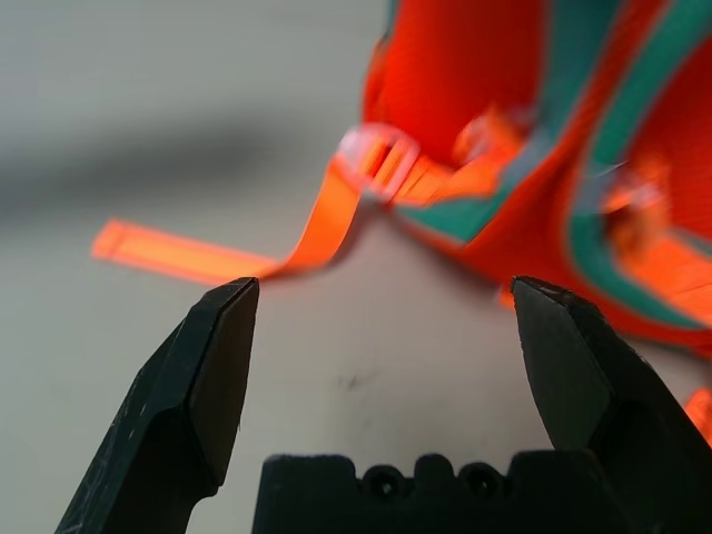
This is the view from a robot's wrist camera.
the camera and the spot at pixel column 197, row 369 more than 6 centimeters apart? Reply YES or NO. Answer: YES
I'd like the distance from the camera to the spot at pixel column 653, row 99. Tell me briefly. Answer: It's roughly 14.5 centimeters from the lens.
What depth does the camera see the spot at pixel column 670, row 181 at? Tell me briefly. Answer: I'd say 16.9 centimeters.
What's the camera's distance to the spot at pixel column 699, row 132? Tell me briefly. Answer: Approximately 15.5 centimeters.
Which is nearer to the camera, would you say: the spot at pixel column 278, row 147 or the spot at pixel column 496, row 414? Tell me briefly. Answer: The closer one is the spot at pixel column 496, row 414.
Checking: how far is the spot at pixel column 247, row 516 from my camera right now? Tell me briefly. Answer: About 20.5 centimeters from the camera.
